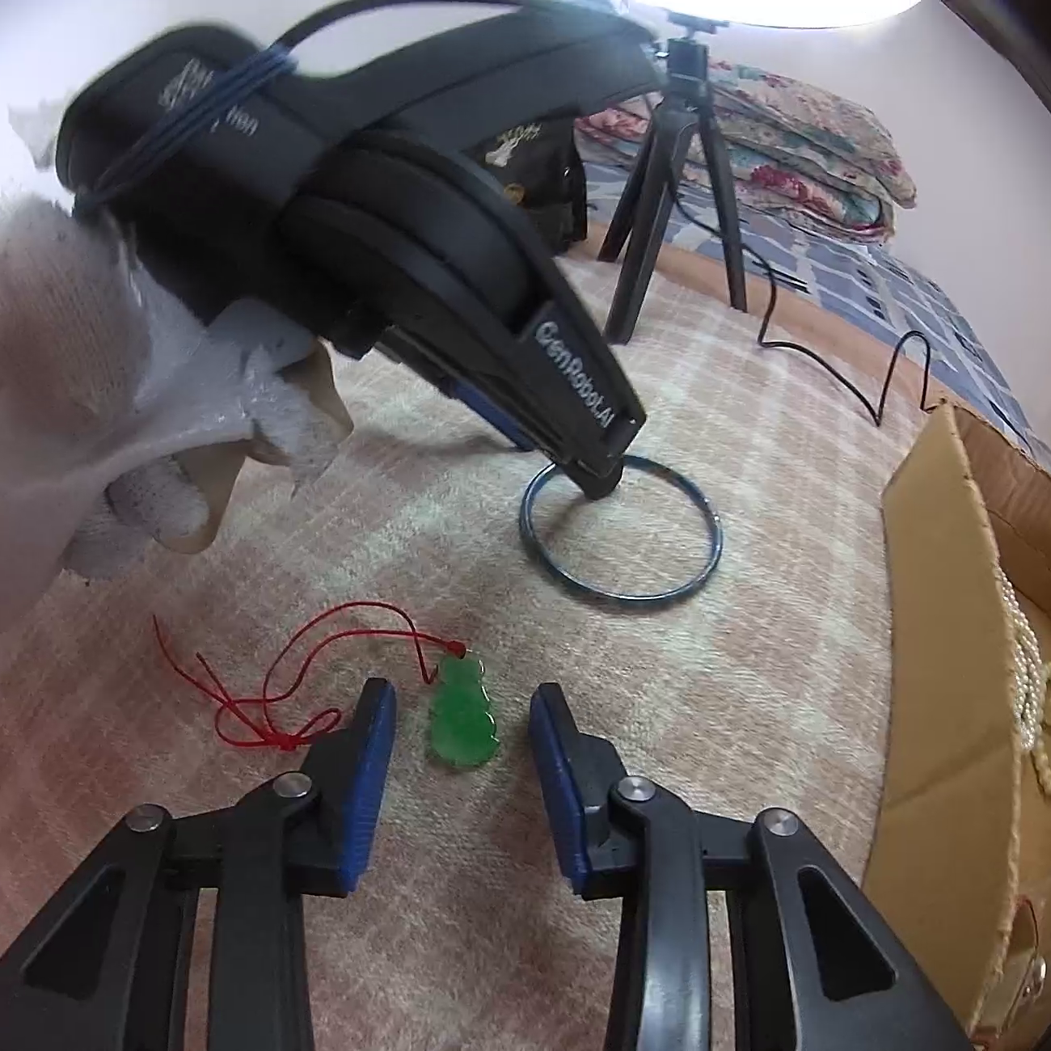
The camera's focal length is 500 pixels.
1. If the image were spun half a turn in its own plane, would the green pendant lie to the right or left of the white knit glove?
left
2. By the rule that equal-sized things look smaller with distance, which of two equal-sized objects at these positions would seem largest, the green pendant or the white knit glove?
the white knit glove
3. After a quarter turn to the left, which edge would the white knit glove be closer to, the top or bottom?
bottom
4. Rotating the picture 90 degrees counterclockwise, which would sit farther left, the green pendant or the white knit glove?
the white knit glove
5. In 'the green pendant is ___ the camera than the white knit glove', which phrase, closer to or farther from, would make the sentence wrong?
closer to
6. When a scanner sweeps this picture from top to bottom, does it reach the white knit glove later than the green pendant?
no
